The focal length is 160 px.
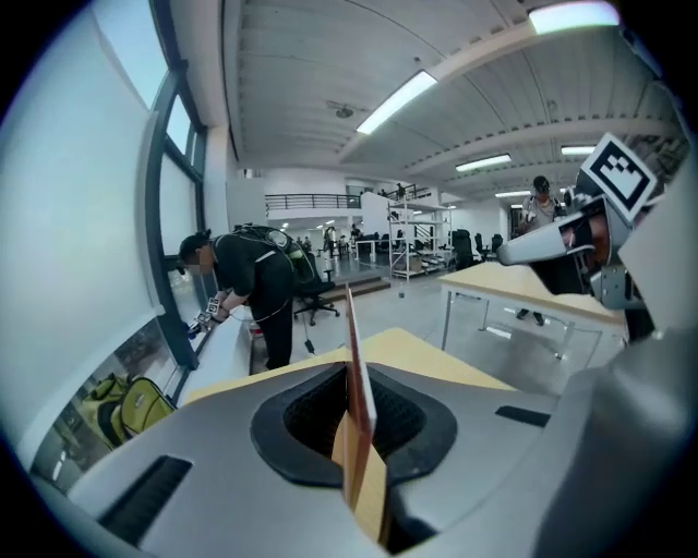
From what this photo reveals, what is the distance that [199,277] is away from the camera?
4.355ft

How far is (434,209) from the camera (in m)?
3.996

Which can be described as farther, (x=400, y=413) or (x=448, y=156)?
(x=448, y=156)

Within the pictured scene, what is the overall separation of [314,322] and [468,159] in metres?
4.389

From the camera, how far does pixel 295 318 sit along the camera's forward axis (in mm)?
2241

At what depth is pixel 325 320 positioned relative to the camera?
2.144 meters

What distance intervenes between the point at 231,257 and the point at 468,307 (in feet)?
9.038

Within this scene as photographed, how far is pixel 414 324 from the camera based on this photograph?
73.26 inches

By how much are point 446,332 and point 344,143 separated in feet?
10.675

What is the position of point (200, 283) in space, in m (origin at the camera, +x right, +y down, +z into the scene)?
(-1.461, -0.014, 1.342)

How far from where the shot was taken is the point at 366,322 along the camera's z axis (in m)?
2.029

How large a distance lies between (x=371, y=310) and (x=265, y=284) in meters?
1.656

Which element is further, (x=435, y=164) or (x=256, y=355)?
(x=435, y=164)

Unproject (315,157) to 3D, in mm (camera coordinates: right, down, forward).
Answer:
(-575, -2413, 2639)

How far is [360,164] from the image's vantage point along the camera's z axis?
10.203 feet

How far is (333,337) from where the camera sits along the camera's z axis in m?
1.751

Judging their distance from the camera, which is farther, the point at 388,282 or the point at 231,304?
the point at 388,282

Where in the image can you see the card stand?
(354, 328)
